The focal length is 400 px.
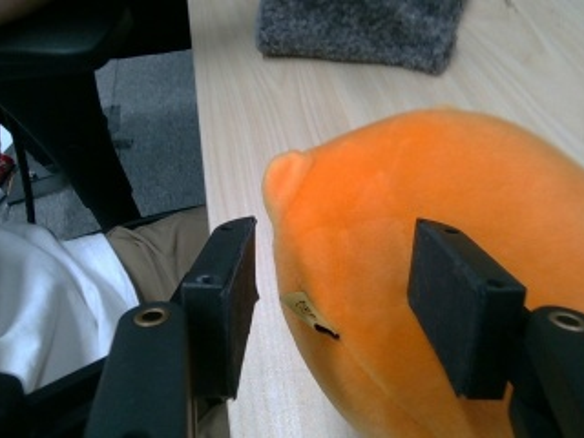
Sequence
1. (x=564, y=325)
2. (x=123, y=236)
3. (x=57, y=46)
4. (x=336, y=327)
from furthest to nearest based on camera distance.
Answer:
(x=123, y=236), (x=57, y=46), (x=336, y=327), (x=564, y=325)

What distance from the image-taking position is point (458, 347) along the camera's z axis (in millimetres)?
76

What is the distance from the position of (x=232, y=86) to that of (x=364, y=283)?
25.7 centimetres

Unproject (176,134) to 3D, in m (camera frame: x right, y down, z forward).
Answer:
(-0.378, -0.277, 1.298)

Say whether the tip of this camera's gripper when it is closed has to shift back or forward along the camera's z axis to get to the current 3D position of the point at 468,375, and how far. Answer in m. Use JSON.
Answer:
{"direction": "back", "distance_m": 0.039}

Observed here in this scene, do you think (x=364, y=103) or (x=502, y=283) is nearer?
(x=502, y=283)

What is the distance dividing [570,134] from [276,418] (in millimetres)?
236

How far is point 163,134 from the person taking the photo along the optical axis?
4.293ft

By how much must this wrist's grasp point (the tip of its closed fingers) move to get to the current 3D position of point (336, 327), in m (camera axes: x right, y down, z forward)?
(0.004, 0.028, 0.012)

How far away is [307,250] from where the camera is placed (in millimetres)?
132

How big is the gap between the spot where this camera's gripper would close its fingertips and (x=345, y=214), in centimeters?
2.1

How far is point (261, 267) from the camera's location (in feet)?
0.750

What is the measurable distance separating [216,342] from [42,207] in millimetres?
1375

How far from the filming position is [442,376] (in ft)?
0.300

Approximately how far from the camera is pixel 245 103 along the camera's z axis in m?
0.309

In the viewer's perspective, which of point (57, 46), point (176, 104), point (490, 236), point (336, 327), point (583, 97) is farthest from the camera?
point (176, 104)

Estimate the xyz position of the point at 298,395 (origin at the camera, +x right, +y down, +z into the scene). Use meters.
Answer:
(0.003, 0.084, 0.188)

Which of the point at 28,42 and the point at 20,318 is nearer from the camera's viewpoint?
the point at 20,318

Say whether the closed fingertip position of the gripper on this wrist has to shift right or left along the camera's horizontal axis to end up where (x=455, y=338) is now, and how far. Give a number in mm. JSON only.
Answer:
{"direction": "right", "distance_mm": 22}

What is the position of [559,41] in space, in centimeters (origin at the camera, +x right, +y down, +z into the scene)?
(19.5, -13.0, 28.5)

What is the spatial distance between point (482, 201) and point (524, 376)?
0.171 ft

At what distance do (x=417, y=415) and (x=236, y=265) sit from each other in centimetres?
5.9

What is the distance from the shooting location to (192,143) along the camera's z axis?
1259 mm

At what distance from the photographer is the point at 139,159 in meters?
1.263

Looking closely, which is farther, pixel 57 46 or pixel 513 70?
pixel 57 46

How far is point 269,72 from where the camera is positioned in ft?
1.062
